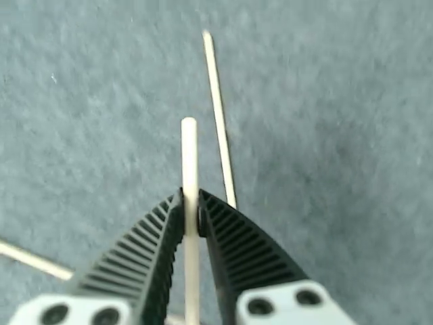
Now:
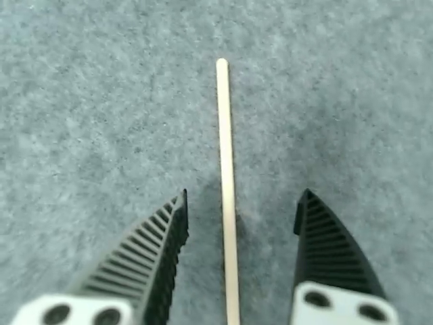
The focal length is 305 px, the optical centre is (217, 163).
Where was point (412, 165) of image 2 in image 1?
[350, 93]
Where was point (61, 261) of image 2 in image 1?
[126, 173]
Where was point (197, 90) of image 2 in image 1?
[195, 59]
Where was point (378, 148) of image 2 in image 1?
[324, 84]
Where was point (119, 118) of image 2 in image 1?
[148, 84]
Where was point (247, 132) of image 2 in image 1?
[231, 83]
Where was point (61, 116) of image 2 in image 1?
[113, 87]
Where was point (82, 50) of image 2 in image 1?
[119, 43]
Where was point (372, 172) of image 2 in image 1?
[320, 101]
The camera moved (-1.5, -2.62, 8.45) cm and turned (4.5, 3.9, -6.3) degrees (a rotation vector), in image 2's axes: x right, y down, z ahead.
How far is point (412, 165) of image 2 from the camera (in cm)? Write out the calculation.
Match in image 1: (350, 93)
Lens distortion: small
With the camera's turn undone = (350, 93) rotated by (-4.5, -3.9, 6.3) degrees = (330, 133)
Parallax in x = 330 - 412 = -82 px
Pixels from centre = 330 - 217 = 113 px
Depth = (focal length * move right - pixels from centre * move ahead) / parallax = (305 * (-1.5) - 113 * 8.45) / (-82) = (-457.5 - 954.85) / (-82) = -1412.35 / (-82) = 17.2 cm
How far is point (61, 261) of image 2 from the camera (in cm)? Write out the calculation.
Match in image 1: (126, 173)
Lens distortion: small
With the camera's turn undone = (126, 173) rotated by (-4.5, -3.9, 6.3) degrees = (101, 186)
Parallax in y = 186 - 261 = -75 px
Pixels from centre = 186 - 163 = 23 px
Depth = (focal length * move down - pixels from centre * move ahead) / parallax = (305 * (-2.62) - 23 * 8.45) / (-75) = (-799.1 - 194.35) / (-75) = -993.45 / (-75) = 13.2 cm
